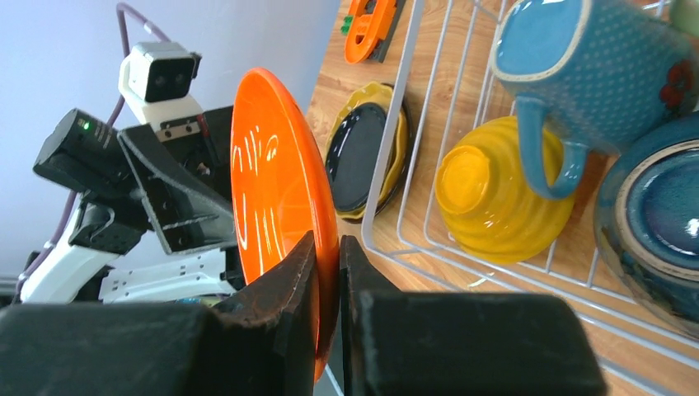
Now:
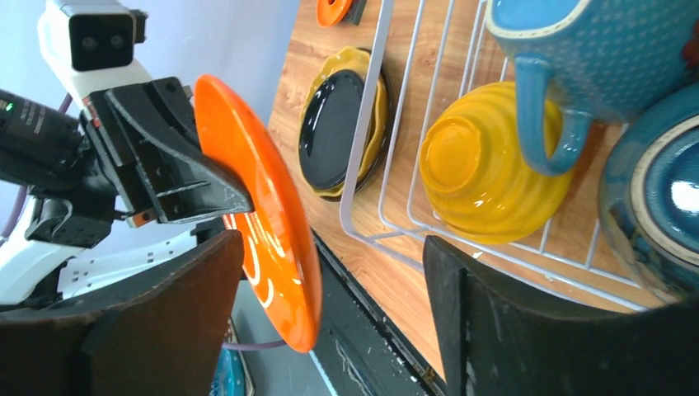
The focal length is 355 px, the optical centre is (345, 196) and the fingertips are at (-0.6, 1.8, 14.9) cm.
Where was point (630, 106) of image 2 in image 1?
[620, 139]
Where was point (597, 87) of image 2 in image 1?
[588, 122]
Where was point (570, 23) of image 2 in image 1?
[558, 70]
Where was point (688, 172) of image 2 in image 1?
[662, 195]
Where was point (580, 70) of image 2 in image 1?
[571, 108]
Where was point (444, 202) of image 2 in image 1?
[457, 223]
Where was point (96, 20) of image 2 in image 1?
[168, 63]
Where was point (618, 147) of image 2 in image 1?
[609, 174]
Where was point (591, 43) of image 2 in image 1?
[577, 86]
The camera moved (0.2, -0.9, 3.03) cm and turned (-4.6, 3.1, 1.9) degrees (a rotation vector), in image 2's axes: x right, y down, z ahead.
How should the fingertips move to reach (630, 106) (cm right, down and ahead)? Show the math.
In image 1: (620, 139)
Lens distortion: small
Without the rotation = (620, 139) rotated by (4.6, -3.1, -1.9) degrees = (592, 104)
Shift in x = 592 - 630 = -38 px
Pixels from centre = 592 - 345 = 247 px
Depth = (focal length * move right - pixels from centre * move ahead) / shift = (355 * 0.2 - 247 * 3.03) / (-38) = (71 - 748.41) / (-38) = -677.41 / (-38) = 17.8 cm
Right of the camera: about 14.5 cm
Down from the camera: about -4.5 cm
From the fingertips = (right, down, depth) - fingertips = (14.5, -4.5, 17.8) - (-0.6, 1.8, 14.9) = (15.1, -6.3, 2.9) cm
Between the fingers? no
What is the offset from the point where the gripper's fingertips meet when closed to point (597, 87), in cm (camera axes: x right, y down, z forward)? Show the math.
In image 1: (588, 122)
Lens distortion: small
Without the rotation = (588, 122) rotated by (4.6, -3.1, -1.9) degrees = (562, 87)
Shift in x = 562 - 597 = -35 px
Pixels from centre = 562 - 345 = 217 px
Depth = (focal length * move right - pixels from centre * move ahead) / shift = (355 * 0.2 - 217 * 3.03) / (-35) = (71 - 657.51) / (-35) = -586.51 / (-35) = 16.8 cm
Right of the camera: about 12.1 cm
Down from the camera: about -5.2 cm
From the fingertips = (right, down, depth) - fingertips = (12.1, -5.2, 16.8) - (-0.6, 1.8, 14.9) = (12.7, -7.0, 1.9) cm
Between the fingers? no
